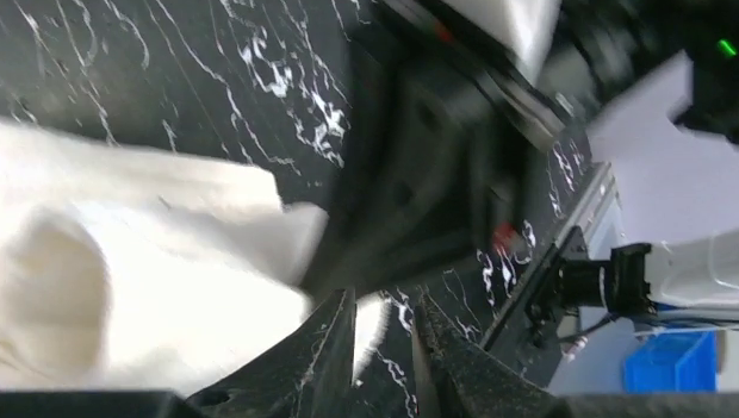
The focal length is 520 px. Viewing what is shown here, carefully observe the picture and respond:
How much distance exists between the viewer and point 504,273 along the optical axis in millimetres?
572

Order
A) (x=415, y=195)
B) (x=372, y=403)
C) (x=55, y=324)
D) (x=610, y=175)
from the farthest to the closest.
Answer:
1. (x=610, y=175)
2. (x=372, y=403)
3. (x=55, y=324)
4. (x=415, y=195)

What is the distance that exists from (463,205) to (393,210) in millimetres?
26

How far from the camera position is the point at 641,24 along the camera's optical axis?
18.9cm

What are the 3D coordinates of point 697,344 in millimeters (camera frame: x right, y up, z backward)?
(597, -246, -894)

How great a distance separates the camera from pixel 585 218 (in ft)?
2.521

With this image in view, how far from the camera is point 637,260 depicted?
577mm

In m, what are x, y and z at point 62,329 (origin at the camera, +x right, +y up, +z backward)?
(-0.135, -0.053, -0.228)

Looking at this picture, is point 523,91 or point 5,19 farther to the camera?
point 5,19

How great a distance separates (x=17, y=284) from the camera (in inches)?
9.09

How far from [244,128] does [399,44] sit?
19.8cm

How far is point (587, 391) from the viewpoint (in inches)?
28.42

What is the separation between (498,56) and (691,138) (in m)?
0.765

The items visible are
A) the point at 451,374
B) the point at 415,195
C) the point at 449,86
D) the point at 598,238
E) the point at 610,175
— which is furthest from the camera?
the point at 610,175

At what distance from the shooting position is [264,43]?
35.6cm

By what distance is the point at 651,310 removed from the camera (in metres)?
0.572

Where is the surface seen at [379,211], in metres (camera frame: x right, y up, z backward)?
(0.004, -0.001, -0.183)

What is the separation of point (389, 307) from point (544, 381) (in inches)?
12.32

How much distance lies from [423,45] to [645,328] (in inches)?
37.24

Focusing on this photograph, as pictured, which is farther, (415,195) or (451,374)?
(415,195)

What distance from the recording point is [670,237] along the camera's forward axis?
86.2 centimetres

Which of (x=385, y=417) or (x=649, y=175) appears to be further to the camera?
(x=649, y=175)

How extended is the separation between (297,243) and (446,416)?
0.196m
